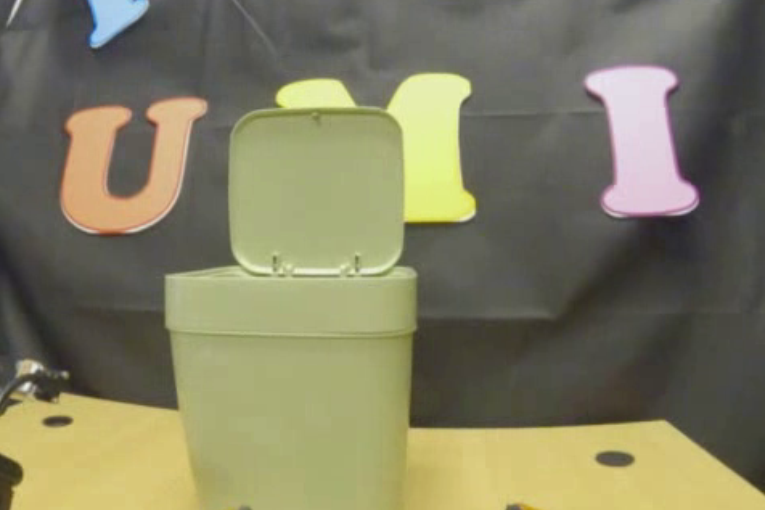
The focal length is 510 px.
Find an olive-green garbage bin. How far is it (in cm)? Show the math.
Position in the image: (293, 325)
Edges: (171, 337), (412, 337)
Apparent span = 412 − 171 = 241 px
Real span ≈ 18.5 cm
Depth = focal length × real span / apparent span = 510 × 18.5 / 241 = 39.1 cm
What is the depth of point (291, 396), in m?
0.37
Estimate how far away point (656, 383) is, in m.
0.78
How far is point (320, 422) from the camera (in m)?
0.38
